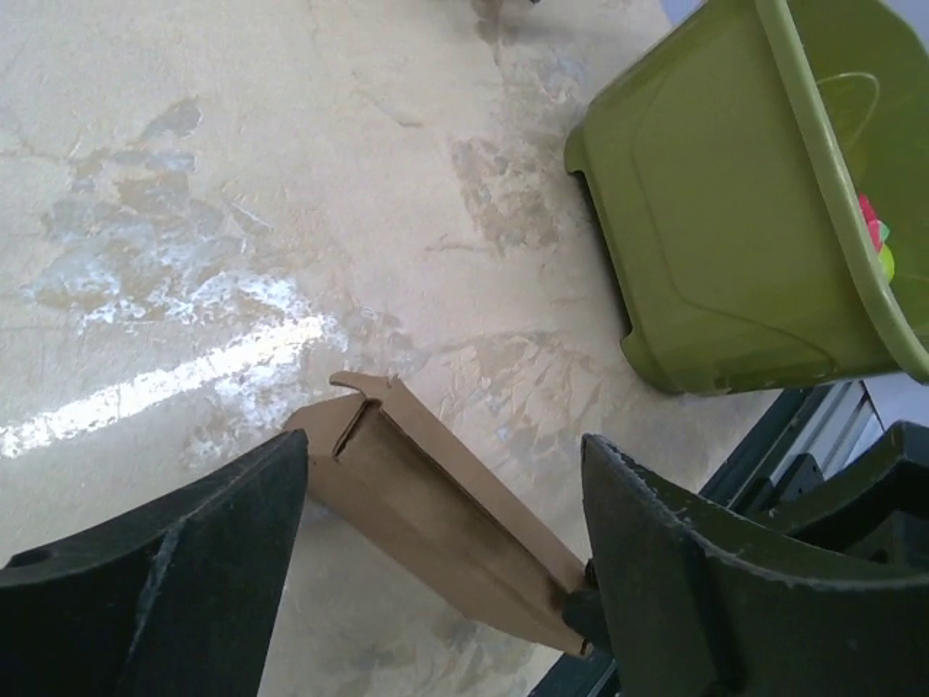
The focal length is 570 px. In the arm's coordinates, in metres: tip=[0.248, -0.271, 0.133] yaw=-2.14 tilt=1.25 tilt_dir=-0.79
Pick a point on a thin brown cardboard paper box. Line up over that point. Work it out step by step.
Thin brown cardboard paper box: pixel (392, 471)
Where the gripper would land: (368, 466)
Offset right in the image ≈ 0.008 m
Offset up in the image ≈ -0.001 m
Image right, in the arm's axes = (cos(yaw), sin(yaw)) = (cos(-2.14), sin(-2.14)) = (-0.539, -0.842)
Image up, in the arm's axes = (-sin(yaw), cos(yaw)) = (0.842, -0.539)
Move = offset right × image right + offset up × image up = 0.008 × (-0.539, -0.842) + (-0.001) × (0.842, -0.539) = (-0.005, -0.006) m
New position = tip + move = (0.248, -0.271) + (-0.005, -0.006) = (0.243, -0.277) m
Length of the move = √((-0.005)² + (-0.006)²) = 0.008 m
Lined up to begin with (within 0.02 m)? 0.008 < 0.02, so yes
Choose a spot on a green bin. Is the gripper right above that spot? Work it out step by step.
Green bin: pixel (727, 156)
Where the gripper would land: (368, 466)
Offset right in the image ≈ 0.187 m
Offset up in the image ≈ 0.181 m
Image right, in the arm's axes = (cos(yaw), sin(yaw)) = (cos(-2.14), sin(-2.14)) = (-0.539, -0.842)
Image up, in the arm's axes = (-sin(yaw), cos(yaw)) = (0.842, -0.539)
Move = offset right × image right + offset up × image up = 0.187 × (-0.539, -0.842) + 0.181 × (0.842, -0.539) = (0.052, -0.255) m
New position = tip + move = (0.248, -0.271) + (0.052, -0.255) = (0.300, -0.526) m
Length of the move = √(0.052² + (-0.255)²) = 0.260 m
Lined up (within 0.02 m)? 0.260 ≥ 0.02, so no
